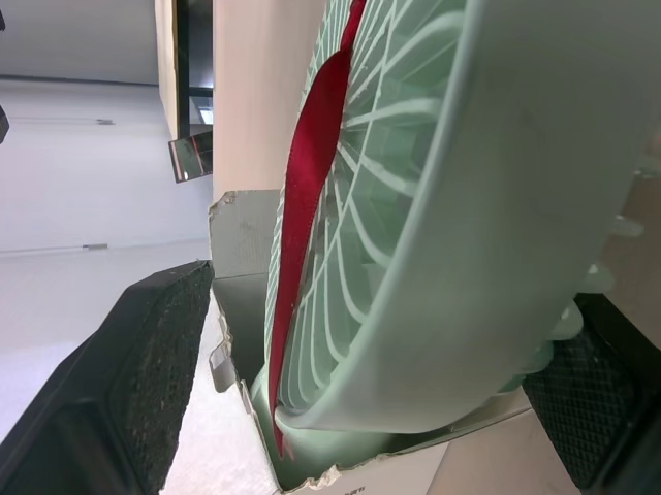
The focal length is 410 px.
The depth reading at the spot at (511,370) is 6.2 cm.
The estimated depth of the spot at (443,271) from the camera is 5.4 cm.
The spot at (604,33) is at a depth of 4.6 cm.
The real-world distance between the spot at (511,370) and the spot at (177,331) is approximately 5.8 cm.
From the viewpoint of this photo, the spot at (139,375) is 6.1 cm away.
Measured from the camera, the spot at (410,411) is 6.5 cm away.
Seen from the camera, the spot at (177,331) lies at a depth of 7.5 cm.
